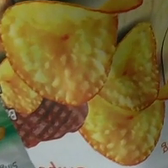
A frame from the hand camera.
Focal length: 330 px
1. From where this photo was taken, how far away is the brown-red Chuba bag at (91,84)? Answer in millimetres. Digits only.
174
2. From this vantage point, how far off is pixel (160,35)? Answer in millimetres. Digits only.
173
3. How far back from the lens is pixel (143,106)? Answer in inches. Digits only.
6.9
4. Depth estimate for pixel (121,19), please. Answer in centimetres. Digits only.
16.3
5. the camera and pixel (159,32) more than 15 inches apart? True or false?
false
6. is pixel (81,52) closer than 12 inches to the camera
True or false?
true
